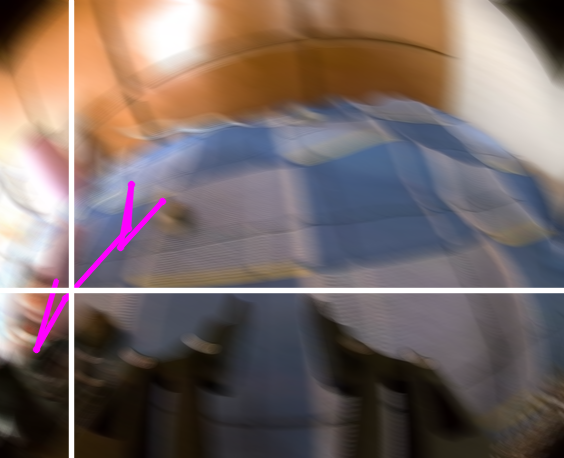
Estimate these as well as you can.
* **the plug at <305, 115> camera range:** 11.6 inches
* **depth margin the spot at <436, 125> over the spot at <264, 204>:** 2.5 inches
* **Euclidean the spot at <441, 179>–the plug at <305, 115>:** 8.7 inches
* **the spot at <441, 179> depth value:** 7.0 inches
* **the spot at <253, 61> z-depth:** 12.0 inches
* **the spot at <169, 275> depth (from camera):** 7.0 inches
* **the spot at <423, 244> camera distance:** 5.9 inches
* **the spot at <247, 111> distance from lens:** 15.5 inches
